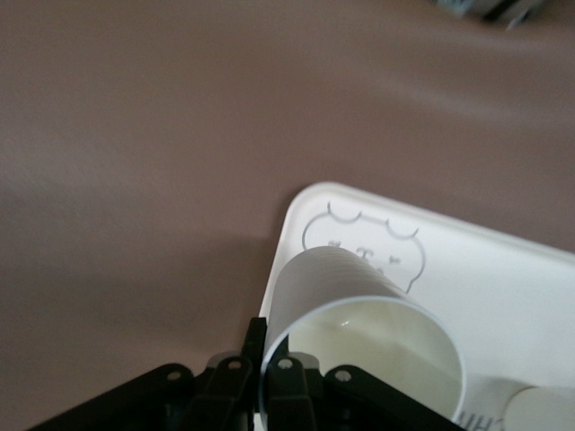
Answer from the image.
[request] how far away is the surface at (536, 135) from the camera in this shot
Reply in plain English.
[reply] The camera sees the surface at (536, 135) at a depth of 30.2 centimeters.
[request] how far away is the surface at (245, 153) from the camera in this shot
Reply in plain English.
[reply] The camera sees the surface at (245, 153) at a depth of 26.9 centimeters.
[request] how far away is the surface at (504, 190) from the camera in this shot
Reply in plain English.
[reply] The camera sees the surface at (504, 190) at a depth of 29.6 centimeters.
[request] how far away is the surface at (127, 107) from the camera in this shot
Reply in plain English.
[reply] The camera sees the surface at (127, 107) at a depth of 25.9 centimeters.
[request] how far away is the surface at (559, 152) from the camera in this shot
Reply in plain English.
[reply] The camera sees the surface at (559, 152) at a depth of 30.4 centimeters.
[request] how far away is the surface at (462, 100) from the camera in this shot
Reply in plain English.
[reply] The camera sees the surface at (462, 100) at a depth of 29.4 centimeters.
